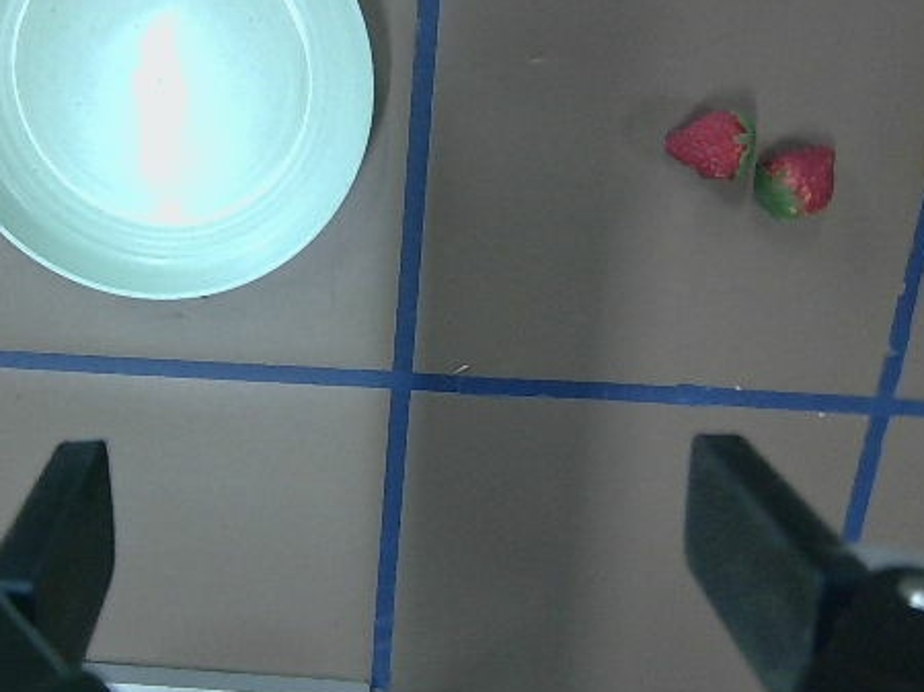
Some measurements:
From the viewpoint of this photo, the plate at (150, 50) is 433mm away.
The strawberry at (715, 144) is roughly 36mm across.
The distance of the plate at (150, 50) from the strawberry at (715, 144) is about 251mm.
